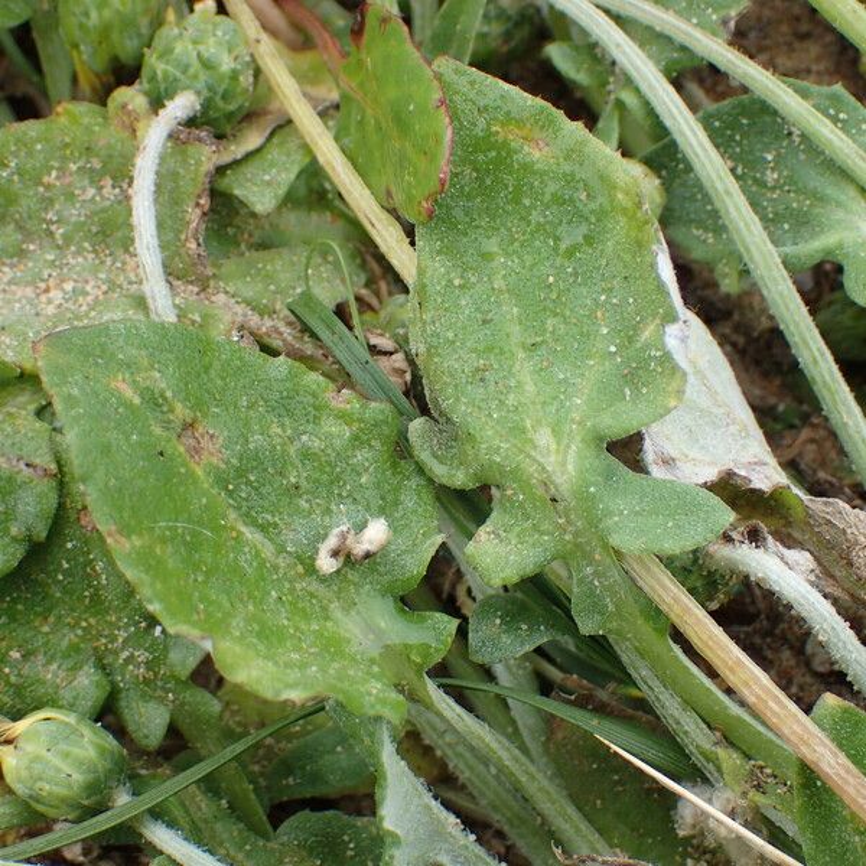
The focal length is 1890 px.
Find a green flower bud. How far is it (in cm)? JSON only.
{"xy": [202, 68], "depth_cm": 20.2}
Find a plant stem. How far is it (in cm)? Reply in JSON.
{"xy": [147, 204], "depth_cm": 19.5}
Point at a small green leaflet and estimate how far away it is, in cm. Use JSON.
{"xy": [544, 345], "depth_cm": 18.0}
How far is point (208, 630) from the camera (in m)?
0.165
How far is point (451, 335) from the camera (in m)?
0.180
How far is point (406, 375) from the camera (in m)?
0.196
